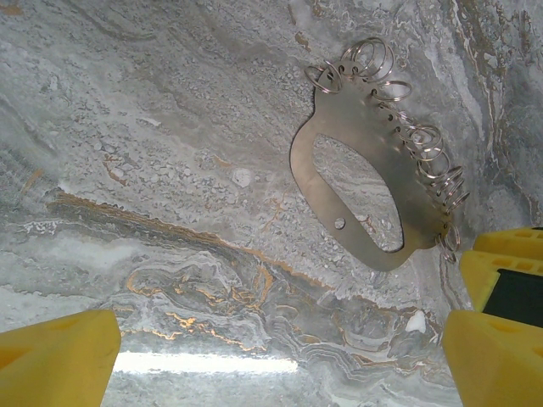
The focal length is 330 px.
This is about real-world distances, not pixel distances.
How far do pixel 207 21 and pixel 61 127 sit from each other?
0.09 meters

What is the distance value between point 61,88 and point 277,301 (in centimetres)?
15.6

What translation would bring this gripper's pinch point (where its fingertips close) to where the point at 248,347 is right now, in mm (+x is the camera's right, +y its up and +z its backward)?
(-18, -51, -105)

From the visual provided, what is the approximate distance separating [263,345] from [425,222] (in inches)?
5.61

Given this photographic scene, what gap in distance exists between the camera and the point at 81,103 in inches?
5.78

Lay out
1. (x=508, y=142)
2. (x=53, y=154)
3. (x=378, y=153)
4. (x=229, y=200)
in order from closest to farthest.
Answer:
(x=53, y=154) < (x=229, y=200) < (x=378, y=153) < (x=508, y=142)

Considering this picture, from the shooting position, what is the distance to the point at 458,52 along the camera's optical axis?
0.754 ft

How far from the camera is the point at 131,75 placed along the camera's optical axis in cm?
15.3

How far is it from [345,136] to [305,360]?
5.74 inches

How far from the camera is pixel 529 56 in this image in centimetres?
25.9

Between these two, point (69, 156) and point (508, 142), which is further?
point (508, 142)

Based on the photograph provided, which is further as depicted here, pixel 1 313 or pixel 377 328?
pixel 377 328

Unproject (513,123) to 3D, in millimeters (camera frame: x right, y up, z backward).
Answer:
(191, 65, -264)

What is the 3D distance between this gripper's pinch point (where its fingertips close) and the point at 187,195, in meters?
0.10

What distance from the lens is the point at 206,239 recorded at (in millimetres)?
178

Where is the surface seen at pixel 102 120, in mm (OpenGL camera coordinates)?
(-79, 38, -151)

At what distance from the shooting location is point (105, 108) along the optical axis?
151 millimetres

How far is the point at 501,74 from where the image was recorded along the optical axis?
0.819 ft

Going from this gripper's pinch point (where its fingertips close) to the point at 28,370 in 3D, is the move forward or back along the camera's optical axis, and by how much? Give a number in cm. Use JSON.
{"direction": "back", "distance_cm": 3.0}

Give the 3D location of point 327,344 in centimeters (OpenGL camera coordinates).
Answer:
(3.4, -9.4, -22.1)

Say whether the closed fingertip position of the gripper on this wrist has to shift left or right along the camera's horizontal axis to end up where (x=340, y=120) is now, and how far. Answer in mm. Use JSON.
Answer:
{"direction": "right", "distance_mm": 38}

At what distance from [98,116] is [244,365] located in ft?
0.52

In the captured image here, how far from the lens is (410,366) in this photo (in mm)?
257

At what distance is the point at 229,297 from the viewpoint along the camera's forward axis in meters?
0.19

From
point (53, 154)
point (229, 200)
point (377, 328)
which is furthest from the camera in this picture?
point (377, 328)

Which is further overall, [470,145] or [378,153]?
[470,145]

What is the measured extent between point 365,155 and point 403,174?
0.114 feet
